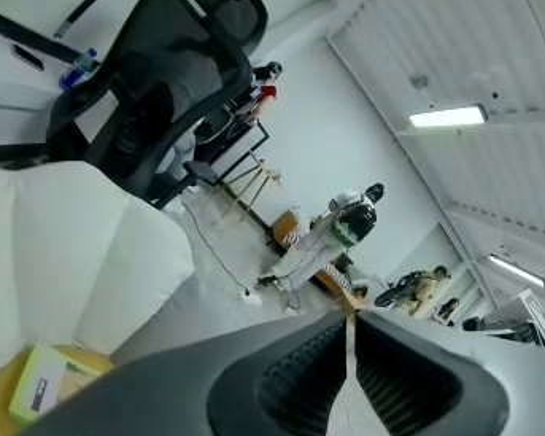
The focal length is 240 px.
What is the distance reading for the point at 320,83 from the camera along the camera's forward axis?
3068 millimetres

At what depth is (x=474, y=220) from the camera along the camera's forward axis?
9.713 feet

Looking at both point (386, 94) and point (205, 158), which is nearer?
point (205, 158)

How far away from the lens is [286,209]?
3.398 meters

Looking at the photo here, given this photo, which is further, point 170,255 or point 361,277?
point 361,277

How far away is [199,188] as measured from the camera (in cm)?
276.8

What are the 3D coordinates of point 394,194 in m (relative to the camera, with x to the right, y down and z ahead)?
(1.954, -0.361, 3.510)

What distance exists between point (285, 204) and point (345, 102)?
68.48 inches

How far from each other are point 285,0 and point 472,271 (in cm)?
556.5

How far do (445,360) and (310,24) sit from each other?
9.650ft

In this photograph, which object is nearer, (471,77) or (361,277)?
(471,77)

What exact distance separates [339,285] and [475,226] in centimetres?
267.5

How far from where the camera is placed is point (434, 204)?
143.31 inches

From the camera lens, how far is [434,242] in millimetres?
3822

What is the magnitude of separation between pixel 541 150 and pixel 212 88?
2650 mm

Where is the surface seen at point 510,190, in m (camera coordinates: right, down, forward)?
(2.826, -0.289, 1.946)

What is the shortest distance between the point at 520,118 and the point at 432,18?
123.0 centimetres

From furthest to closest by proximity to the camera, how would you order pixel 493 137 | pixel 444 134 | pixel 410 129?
1. pixel 410 129
2. pixel 444 134
3. pixel 493 137

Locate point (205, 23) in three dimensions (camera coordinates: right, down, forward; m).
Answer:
(-0.207, -0.491, 0.531)

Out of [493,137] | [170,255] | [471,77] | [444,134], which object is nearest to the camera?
[170,255]

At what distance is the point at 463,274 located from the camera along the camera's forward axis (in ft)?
12.661

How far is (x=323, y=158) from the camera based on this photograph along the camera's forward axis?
3284 mm

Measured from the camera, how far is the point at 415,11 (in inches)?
58.91
